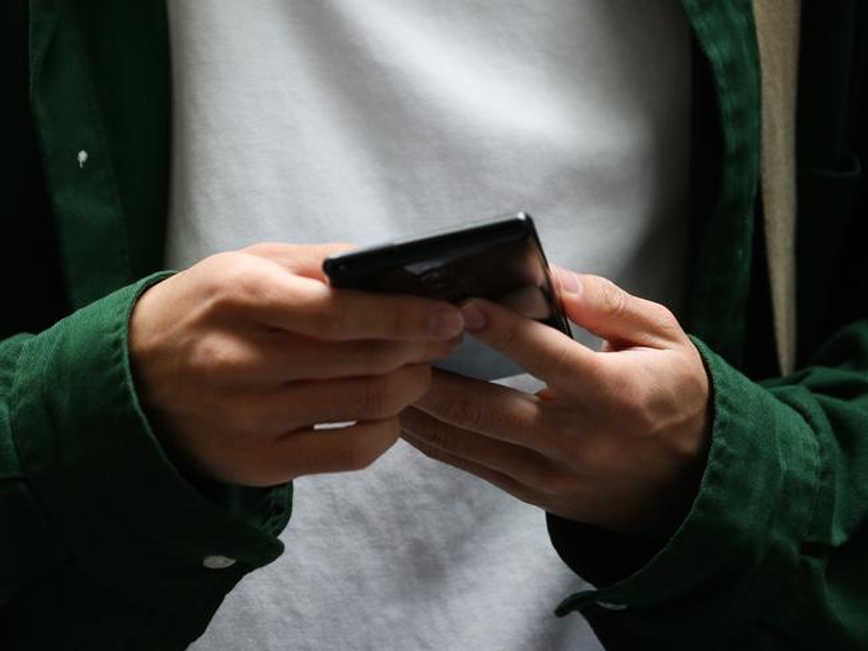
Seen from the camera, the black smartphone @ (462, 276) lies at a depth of 691mm.
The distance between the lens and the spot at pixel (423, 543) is 916mm.
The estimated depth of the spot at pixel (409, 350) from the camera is 712mm.
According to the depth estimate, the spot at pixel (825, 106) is 1021mm from the camera.
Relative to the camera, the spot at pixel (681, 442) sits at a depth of 805mm.
